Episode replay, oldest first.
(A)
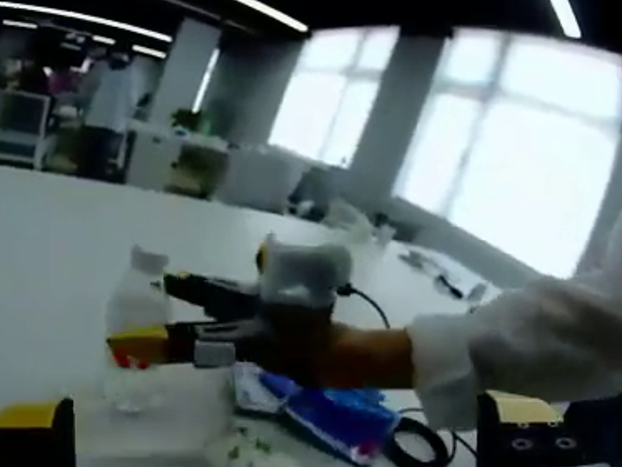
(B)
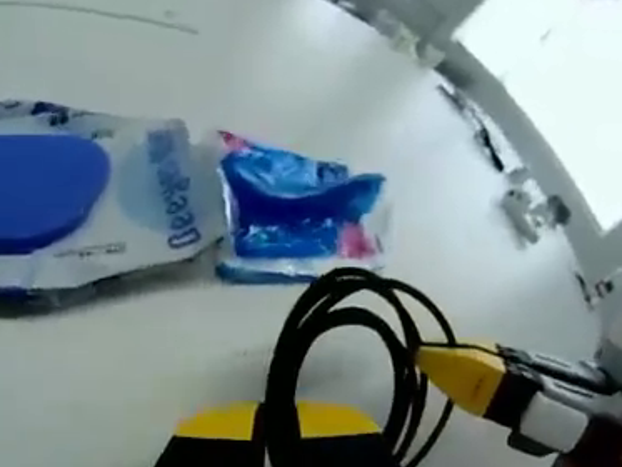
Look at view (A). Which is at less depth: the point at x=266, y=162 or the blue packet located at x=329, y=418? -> The blue packet located at x=329, y=418.
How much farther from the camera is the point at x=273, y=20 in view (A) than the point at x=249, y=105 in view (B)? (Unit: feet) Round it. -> 15 ft.
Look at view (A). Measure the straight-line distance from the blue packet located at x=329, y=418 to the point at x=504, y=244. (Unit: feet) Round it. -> Approximately 8 ft.
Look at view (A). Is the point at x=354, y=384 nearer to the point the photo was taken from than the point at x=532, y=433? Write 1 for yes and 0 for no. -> 0
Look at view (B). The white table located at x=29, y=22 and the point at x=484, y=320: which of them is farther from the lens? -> The point at x=484, y=320.
